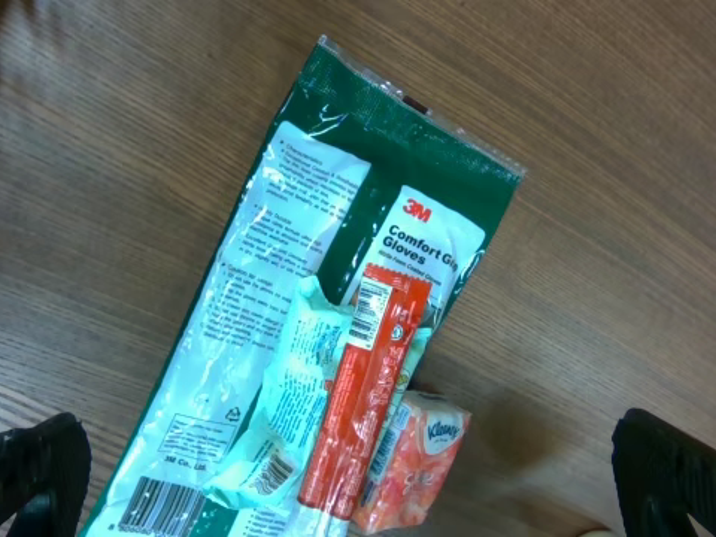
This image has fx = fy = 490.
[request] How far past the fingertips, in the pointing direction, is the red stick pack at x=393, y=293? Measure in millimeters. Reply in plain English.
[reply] Around 131 millimetres to go.
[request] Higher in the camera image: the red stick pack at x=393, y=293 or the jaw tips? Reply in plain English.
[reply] In the camera image, the red stick pack at x=393, y=293 appears higher than the jaw tips.
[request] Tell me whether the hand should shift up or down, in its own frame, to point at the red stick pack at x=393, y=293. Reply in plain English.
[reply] Go down.
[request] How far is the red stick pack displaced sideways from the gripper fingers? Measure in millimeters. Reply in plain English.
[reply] 15 millimetres right, more or less.
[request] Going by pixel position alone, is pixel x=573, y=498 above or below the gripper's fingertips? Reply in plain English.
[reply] In the picture, pixel x=573, y=498 is below the gripper's fingertips.
